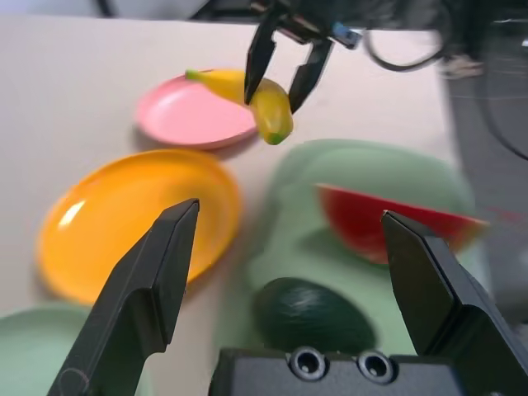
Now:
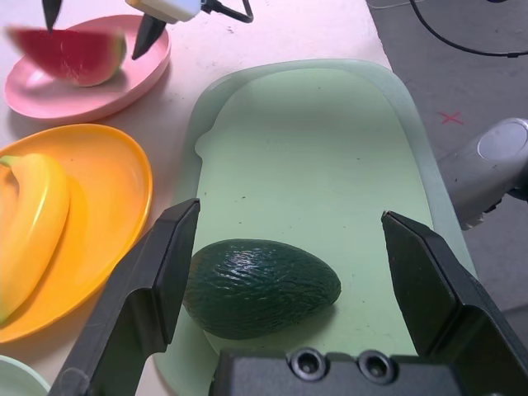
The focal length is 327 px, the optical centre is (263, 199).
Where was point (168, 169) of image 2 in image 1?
[249, 205]
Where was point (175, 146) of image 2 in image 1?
[258, 188]
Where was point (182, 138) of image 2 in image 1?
[265, 183]
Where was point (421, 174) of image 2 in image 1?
[460, 264]
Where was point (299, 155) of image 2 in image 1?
hidden
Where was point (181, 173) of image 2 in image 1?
[259, 211]
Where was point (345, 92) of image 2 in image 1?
[408, 179]
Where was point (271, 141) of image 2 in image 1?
hidden
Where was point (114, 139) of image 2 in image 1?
[212, 171]
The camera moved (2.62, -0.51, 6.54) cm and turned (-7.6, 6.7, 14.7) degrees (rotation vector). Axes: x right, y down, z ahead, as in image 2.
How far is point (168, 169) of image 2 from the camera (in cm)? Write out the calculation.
In image 1: (249, 205)
Lens distortion: small
Corrected for the turn = (249, 205) rotated by (7.6, -6.7, -14.7) degrees = (207, 170)
Parallax in x = 207 - 168 = 39 px
Pixels from centre = 207 - 263 = -56 px
Depth = (focal length × move right - pixels from centre × move ahead) / parallax = (327 × 2.62 - (-56) × 6.54) / 39 = (856.74 - (-366.24)) / 39 = 1222.98 / 39 = 31.4 cm
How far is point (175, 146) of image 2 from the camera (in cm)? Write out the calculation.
In image 1: (258, 188)
Lens distortion: small
Corrected for the turn = (258, 188) rotated by (7.6, -6.7, -14.7) degrees = (211, 151)
Parallax in x = 211 - 175 = 36 px
Pixels from centre = 211 - 263 = -52 px
Depth = (focal length × move right - pixels from centre × move ahead) / parallax = (327 × 2.62 - (-52) × 6.54) / 36 = (856.74 - (-340.08)) / 36 = 1196.82 / 36 = 33.2 cm
